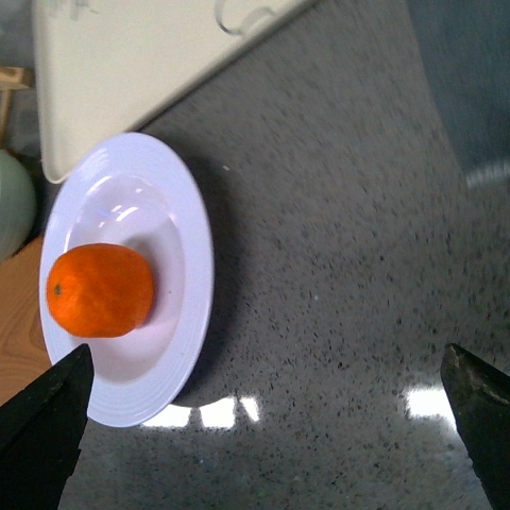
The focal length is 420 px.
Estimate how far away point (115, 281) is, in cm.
27.2
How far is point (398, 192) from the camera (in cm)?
19.2
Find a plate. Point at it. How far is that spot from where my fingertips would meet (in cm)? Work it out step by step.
Where the fingertips would meet: at (256, 355), depth ≈ 10.0 cm
Plate: at (132, 196), depth ≈ 32.2 cm
Forward = object depth - fingertip depth = 32.2 - 10.0 = 22.2 cm
Right of the fingertips ≈ -7.7 cm
Down from the fingertips ≈ -7.2 cm
Distance = √(forward² + right² + down²) = √(22.2² + (-7.7)² + (-7.2)²) = 24.6 cm
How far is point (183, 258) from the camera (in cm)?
28.5
